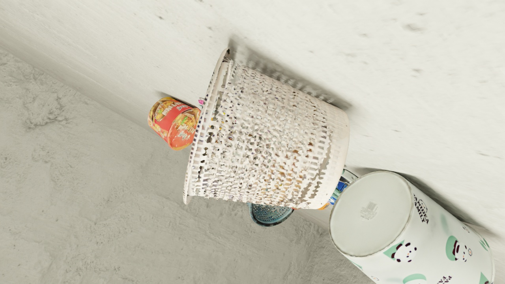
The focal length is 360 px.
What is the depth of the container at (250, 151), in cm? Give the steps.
Opposite edges: (227, 147), (278, 147)
Physical span across the line of sight ≈ 13.0 cm
Apparent span = 278 - 227 = 51 px
Distance = focal length * physical span / apparent span = 360 * 13.0 / 51 = 91.8 cm
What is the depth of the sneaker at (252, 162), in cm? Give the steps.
Opposite edges: (218, 161), (280, 165)
Physical span across the line of sight ≈ 19.8 cm
Apparent span = sqrt((280 - 218)^2 + (165 - 161)^2) = 62 px
Distance = focal length * physical span / apparent span = 360 * 19.8 / 62 = 115.0 cm
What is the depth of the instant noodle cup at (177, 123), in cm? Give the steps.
Opposite edges: (148, 113), (195, 132)
Physical span across the line of sight ≈ 14.7 cm
Apparent span = sqrt((195 - 148)^2 + (132 - 113)^2) = 51 px
Distance = focal length * physical span / apparent span = 360 * 14.7 / 51 = 103.8 cm
